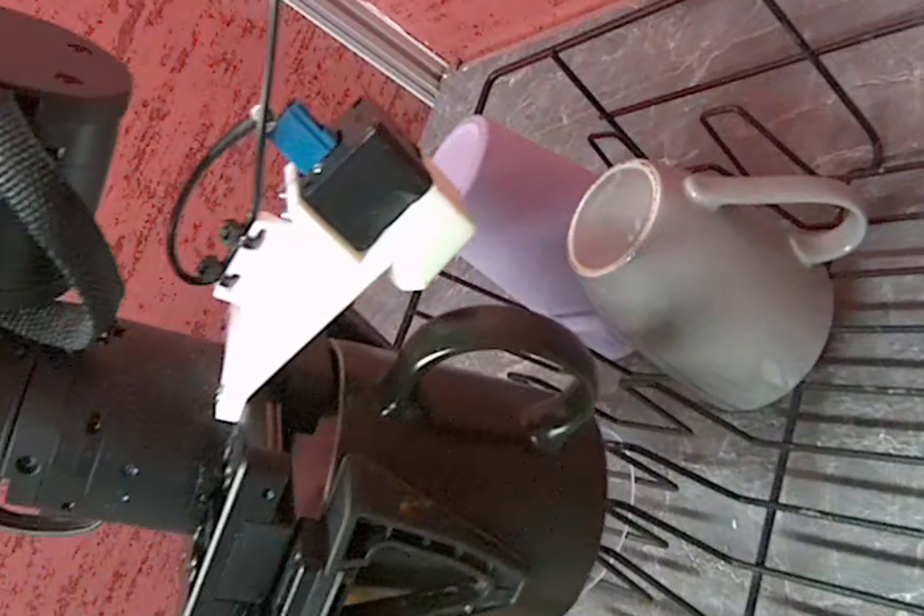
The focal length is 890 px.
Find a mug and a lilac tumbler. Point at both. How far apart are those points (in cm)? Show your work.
Mug: pixel (705, 278), depth ≈ 36.1 cm
Lilac tumbler: pixel (519, 189), depth ≈ 43.2 cm
Gap in the image plane ≈ 8.4 cm
Depth gap = 43.2 - 36.1 = 7.1 cm
Straight-line distance = sqrt(gap in the image plane^2 + depth gap^2) = sqrt(8.4^2 + 7.1^2) = 11.0 cm
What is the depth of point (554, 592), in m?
0.304
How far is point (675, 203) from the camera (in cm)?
35.4
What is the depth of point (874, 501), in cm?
37.1
